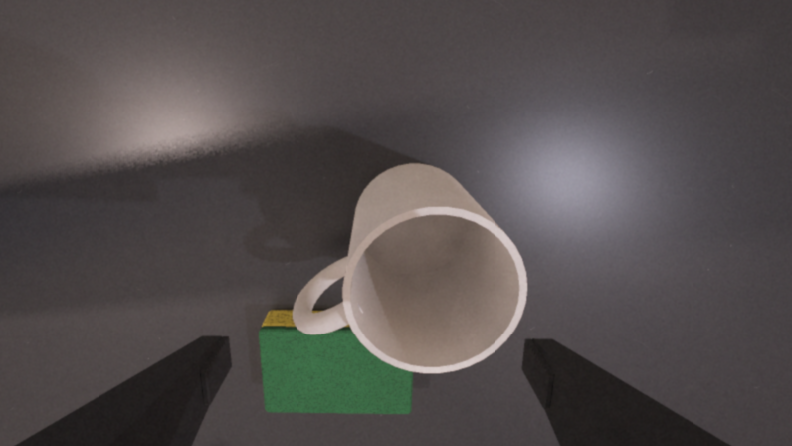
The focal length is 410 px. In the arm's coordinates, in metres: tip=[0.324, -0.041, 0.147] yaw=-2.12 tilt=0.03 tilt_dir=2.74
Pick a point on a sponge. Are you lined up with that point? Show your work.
Sponge: at (326, 372)
Where the gripper would land: (375, 232)
Error right in the image ~ -0.031 m
Error up in the image ~ -0.087 m
Image right, in the arm's axes = (cos(yaw), sin(yaw)) = (cos(-2.12), sin(-2.12)) = (-0.522, -0.853)
Image up, in the arm's axes = (-sin(yaw), cos(yaw)) = (0.853, -0.522)
Move = error right * image right + error up * image up = -0.031 * (-0.522, -0.853) + (-0.087) * (0.853, -0.522) = (-0.058, 0.072) m
New position = tip + move = (0.324, -0.041) + (-0.058, 0.072) = (0.266, 0.031) m
Length of the move = sqrt((-0.058)**2 + 0.072**2) = 0.092 m
Lined up (within 0.02 m)? 0.092 >= 0.02, so no
